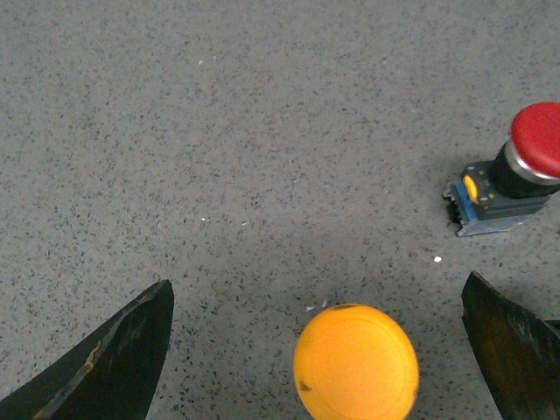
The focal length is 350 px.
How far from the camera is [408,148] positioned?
227 millimetres

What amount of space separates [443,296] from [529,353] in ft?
0.38

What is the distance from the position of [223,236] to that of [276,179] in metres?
0.05

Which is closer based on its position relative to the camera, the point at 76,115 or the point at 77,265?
the point at 77,265

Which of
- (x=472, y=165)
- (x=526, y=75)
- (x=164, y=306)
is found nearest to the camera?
(x=164, y=306)

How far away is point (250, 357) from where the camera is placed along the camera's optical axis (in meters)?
0.17

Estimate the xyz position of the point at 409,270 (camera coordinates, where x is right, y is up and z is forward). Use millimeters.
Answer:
(71, -31, 191)

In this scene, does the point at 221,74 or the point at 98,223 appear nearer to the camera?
the point at 98,223

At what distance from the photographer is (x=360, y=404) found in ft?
0.31

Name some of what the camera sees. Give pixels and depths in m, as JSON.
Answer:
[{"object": "round yellow cap", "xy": [356, 362], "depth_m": 0.100}, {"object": "red-capped button", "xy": [535, 141], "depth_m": 0.141}]

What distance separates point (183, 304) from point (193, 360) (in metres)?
0.03

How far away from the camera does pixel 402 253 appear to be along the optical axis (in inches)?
7.71

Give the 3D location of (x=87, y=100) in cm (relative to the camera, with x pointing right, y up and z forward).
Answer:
(-13.9, 8.3, 25.0)

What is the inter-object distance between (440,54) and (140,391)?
0.29m

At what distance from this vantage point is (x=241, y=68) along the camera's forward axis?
0.859 ft

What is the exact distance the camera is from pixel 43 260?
0.644 ft

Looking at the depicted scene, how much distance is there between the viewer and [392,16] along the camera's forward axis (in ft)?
0.94

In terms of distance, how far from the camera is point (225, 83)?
0.26m
